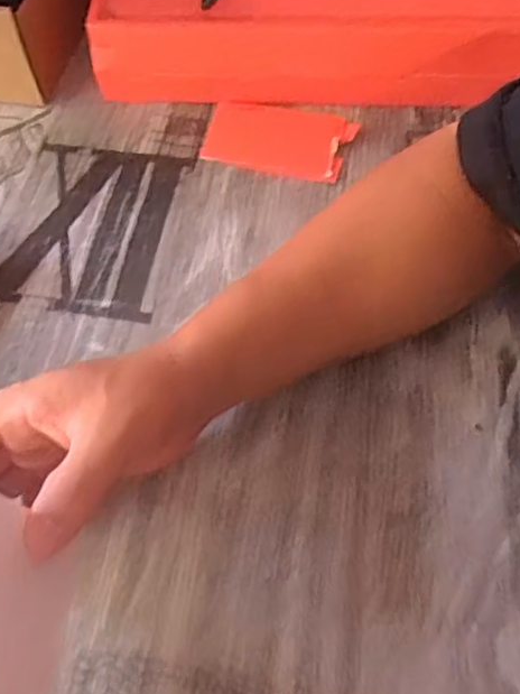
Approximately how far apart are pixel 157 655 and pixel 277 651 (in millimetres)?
59

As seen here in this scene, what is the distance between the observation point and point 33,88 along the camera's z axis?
0.524 meters

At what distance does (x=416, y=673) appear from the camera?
0.342m

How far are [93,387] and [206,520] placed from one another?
10.7 cm

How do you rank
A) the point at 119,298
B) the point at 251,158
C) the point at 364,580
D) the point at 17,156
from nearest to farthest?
1. the point at 364,580
2. the point at 119,298
3. the point at 17,156
4. the point at 251,158

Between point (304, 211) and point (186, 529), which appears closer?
point (186, 529)

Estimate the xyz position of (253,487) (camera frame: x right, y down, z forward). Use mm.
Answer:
(-4, 77, 388)

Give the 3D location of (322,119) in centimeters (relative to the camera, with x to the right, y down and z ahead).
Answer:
(4.9, -17.9, 53.4)

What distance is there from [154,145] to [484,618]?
0.379 metres

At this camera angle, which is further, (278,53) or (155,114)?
(155,114)

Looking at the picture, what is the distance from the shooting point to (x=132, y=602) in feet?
1.180

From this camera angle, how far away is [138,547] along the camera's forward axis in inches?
14.60

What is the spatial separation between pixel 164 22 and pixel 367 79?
0.493ft

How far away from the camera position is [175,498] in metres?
0.384

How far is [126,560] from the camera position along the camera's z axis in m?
0.368

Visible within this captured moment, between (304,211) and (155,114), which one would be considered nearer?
(304,211)

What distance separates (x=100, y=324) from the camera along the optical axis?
0.435 metres

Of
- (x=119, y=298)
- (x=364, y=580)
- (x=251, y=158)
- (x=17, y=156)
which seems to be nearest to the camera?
(x=364, y=580)

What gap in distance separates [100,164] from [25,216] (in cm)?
6.8

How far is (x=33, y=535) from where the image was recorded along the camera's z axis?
28.9cm

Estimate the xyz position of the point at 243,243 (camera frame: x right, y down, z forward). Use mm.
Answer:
(-11, -71, 468)

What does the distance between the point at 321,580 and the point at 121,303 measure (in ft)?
0.682

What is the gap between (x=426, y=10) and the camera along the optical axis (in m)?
0.472
